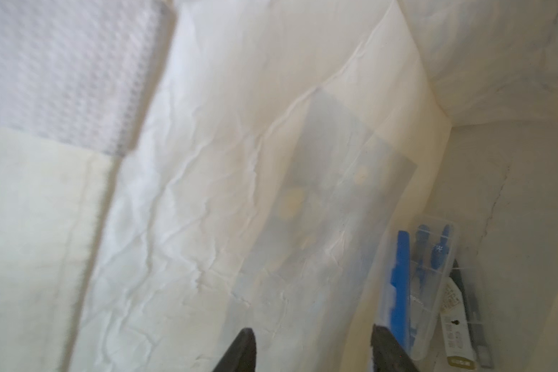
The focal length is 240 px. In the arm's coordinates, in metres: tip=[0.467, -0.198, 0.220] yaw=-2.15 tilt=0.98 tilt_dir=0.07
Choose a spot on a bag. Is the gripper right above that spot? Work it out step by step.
Bag: pixel (195, 176)
Spot straight below the gripper: (446, 299)
Offset right in the picture ≈ -0.006 m
Offset up in the picture ≈ 0.052 m
Picture right, in the arm's axes = (cos(yaw), sin(yaw)) = (cos(-2.15), sin(-2.15)) = (-0.547, -0.837)
Picture up, in the arm's axes = (-sin(yaw), cos(yaw)) = (0.837, -0.547)
Move = offset right × picture right + offset up × picture up = -0.006 × (-0.547, -0.837) + 0.052 × (0.837, -0.547) = (0.047, -0.023) m
New position = tip + move = (0.467, -0.198) + (0.047, -0.023) = (0.514, -0.221) m
Length of the move = √(0.047² + (-0.023)²) = 0.052 m
Lined up (within 0.02 m)? 0.052 ≥ 0.02, so no
